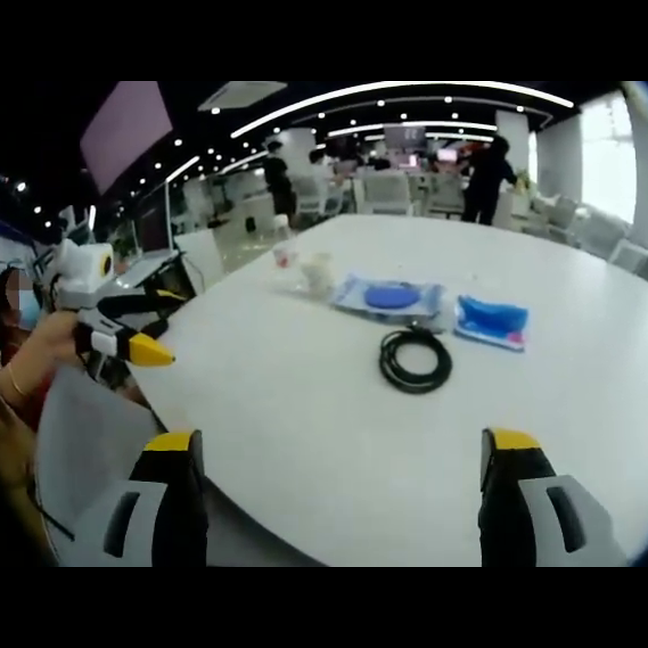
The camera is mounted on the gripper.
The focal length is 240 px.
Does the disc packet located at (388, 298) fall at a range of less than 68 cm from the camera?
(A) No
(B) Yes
B
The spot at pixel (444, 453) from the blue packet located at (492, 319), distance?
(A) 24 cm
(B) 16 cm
A
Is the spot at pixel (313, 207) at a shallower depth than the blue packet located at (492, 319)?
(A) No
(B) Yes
A
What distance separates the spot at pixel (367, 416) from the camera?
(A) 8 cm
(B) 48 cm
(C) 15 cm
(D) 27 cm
D
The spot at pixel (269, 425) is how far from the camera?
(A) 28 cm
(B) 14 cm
A
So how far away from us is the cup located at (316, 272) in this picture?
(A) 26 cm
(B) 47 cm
B
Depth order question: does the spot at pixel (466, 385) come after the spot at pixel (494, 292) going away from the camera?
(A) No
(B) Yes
A
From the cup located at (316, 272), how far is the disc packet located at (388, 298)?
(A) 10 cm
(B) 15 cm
B
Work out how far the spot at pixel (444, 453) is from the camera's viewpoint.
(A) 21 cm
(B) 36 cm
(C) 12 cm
A
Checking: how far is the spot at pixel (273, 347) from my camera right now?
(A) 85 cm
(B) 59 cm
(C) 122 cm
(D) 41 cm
D
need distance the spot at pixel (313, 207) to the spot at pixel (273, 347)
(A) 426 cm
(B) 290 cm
B
